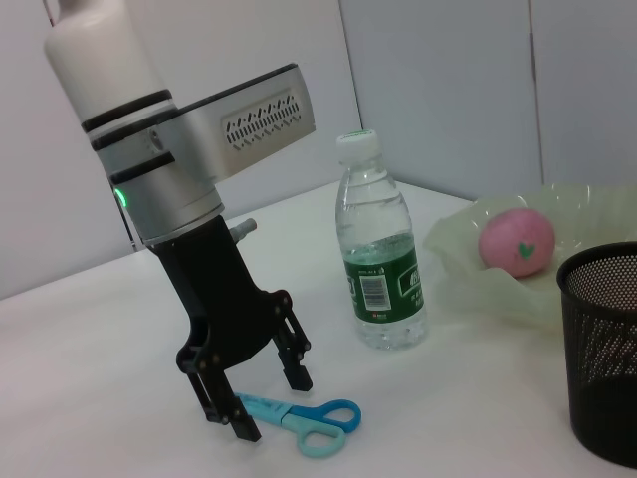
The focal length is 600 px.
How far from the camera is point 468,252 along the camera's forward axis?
578 millimetres

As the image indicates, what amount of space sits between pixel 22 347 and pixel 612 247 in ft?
1.94

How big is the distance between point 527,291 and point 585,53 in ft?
0.83

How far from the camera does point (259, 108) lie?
341 mm

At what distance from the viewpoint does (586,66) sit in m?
0.56

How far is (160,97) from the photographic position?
0.34m

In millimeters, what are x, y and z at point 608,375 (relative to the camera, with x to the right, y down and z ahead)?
(151, 72, 324)

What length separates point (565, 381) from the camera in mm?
420

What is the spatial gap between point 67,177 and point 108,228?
9.0 cm

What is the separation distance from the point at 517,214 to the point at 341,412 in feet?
0.82

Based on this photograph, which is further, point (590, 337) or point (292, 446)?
point (292, 446)

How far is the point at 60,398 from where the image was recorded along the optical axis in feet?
1.77

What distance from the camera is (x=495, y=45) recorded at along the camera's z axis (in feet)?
2.17

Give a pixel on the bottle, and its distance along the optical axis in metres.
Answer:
(384, 263), 0.467 metres

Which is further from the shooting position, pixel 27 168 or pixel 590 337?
pixel 27 168

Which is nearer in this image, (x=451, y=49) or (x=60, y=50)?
(x=60, y=50)

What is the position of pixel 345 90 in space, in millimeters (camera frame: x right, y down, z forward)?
(34, -244, 979)

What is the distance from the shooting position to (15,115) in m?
0.78
